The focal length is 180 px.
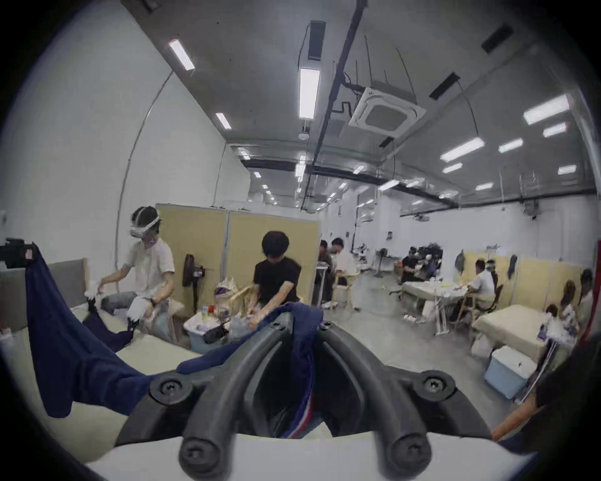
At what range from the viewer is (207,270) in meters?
1.762

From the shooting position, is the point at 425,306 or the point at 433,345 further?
the point at 425,306

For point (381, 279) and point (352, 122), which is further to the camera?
point (381, 279)

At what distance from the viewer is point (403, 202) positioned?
284.73 inches

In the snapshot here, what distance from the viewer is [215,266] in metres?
1.784

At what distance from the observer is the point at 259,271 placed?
5.056 feet

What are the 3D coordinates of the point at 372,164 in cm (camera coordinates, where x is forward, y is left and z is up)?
(669.2, -305.8, 321.4)

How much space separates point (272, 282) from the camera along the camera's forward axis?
144.5 cm

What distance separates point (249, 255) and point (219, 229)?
433 mm

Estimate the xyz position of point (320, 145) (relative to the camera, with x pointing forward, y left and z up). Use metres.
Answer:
(4.389, -0.531, 2.600)

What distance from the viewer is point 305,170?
6303 mm

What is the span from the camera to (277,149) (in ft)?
21.691

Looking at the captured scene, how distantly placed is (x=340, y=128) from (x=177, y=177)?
19.345 feet

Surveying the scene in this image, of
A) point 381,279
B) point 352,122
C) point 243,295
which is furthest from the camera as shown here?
point 381,279

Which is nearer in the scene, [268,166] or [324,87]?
[324,87]

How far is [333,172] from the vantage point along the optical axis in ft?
20.626

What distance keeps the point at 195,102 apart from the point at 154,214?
2.151m

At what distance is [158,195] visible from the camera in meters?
1.742

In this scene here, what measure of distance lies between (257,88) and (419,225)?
28.182 ft

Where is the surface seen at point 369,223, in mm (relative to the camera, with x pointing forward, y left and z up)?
(7528, -3070, 782)

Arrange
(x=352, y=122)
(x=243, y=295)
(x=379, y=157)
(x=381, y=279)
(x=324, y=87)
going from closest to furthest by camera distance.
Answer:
(x=243, y=295) → (x=352, y=122) → (x=324, y=87) → (x=381, y=279) → (x=379, y=157)

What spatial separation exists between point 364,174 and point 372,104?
183.68 inches

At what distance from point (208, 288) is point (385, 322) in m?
2.721
